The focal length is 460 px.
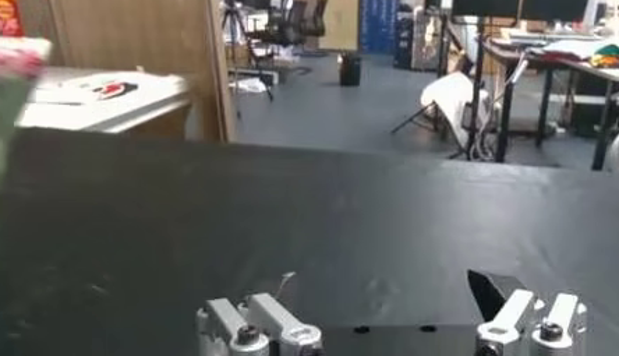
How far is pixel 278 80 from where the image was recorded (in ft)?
17.82

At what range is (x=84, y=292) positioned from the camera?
386mm

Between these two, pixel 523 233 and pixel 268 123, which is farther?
pixel 268 123

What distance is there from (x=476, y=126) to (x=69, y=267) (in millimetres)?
2152

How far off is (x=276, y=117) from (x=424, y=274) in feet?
11.87

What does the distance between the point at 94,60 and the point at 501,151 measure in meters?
1.77

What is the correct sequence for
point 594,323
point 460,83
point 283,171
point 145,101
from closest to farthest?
point 594,323, point 283,171, point 145,101, point 460,83

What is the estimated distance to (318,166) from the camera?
2.080 ft

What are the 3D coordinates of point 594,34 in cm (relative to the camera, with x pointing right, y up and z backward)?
(210.2, 106.2, -316.2)

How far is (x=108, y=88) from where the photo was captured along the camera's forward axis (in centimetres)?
107.8

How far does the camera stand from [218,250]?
0.44 meters

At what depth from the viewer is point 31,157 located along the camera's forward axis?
2.289 feet

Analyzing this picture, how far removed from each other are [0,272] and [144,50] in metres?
1.31

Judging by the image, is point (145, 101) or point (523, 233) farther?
point (145, 101)

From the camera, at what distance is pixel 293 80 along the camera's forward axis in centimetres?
550.6

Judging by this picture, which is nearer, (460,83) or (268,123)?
(460,83)

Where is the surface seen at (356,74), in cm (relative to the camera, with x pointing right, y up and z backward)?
(53.1, 116.1, -516.1)

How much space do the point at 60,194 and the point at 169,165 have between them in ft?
0.43

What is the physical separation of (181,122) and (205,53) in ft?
1.19

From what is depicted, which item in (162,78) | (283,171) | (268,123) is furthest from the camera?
(268,123)

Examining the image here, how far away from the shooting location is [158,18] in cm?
155.4

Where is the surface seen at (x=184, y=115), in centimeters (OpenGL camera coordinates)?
(-34.4, 17.6, -133.6)

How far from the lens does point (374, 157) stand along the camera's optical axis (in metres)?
0.66
